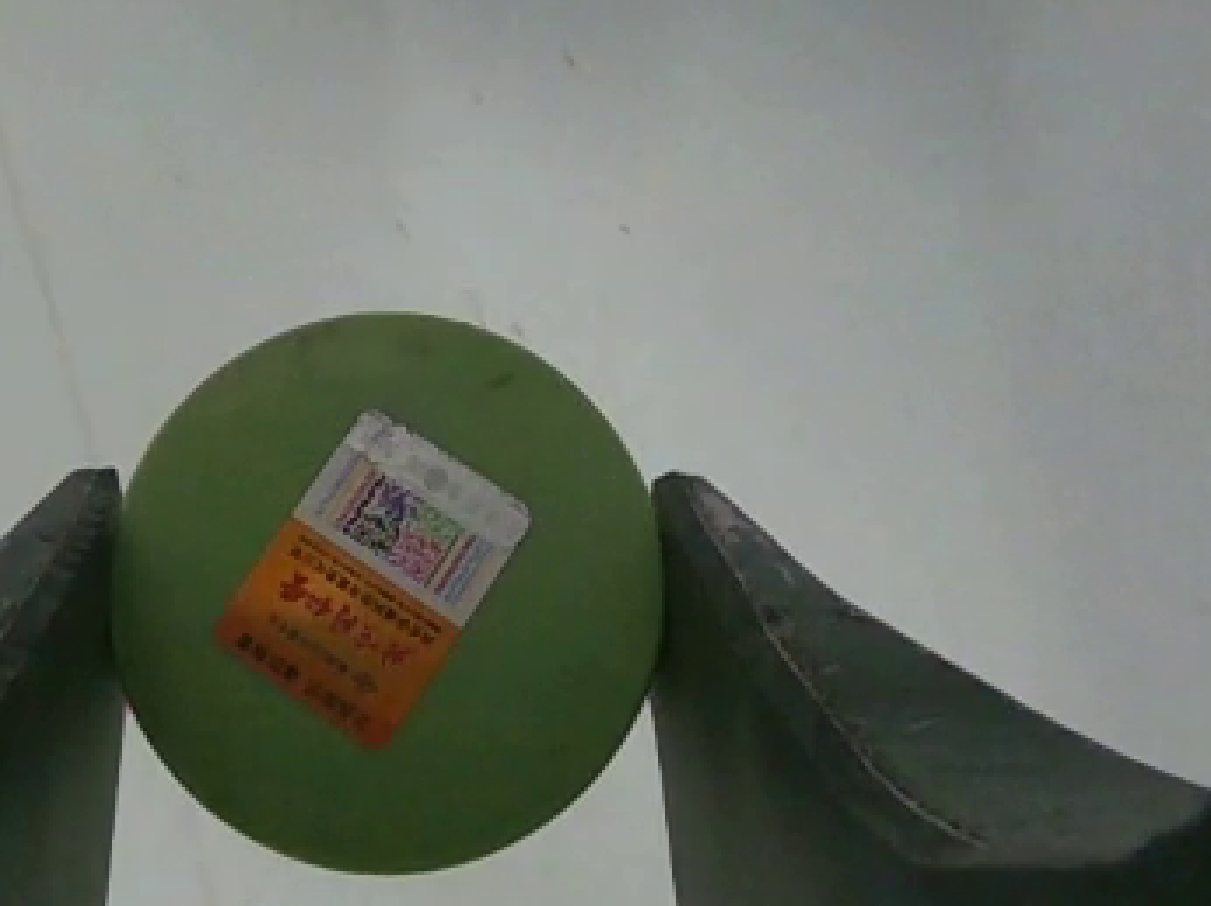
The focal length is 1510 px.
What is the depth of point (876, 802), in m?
0.079
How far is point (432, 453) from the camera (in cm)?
13.0
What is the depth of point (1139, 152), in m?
0.181
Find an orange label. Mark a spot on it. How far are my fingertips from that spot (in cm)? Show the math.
Where the fingertips would meet: pixel (399, 515), depth ≈ 14.9 cm
Orange label: pixel (344, 641), depth ≈ 12.5 cm
Ahead = object depth − fingertip depth = 12.5 − 14.9 = -2.4 cm
Right of the fingertips ≈ -0.4 cm
Down from the fingertips ≈ 0.8 cm
Distance = √(ahead² + right² + down²) = √((-2.4)² + (-0.4)² + 0.8²) = 2.6 cm
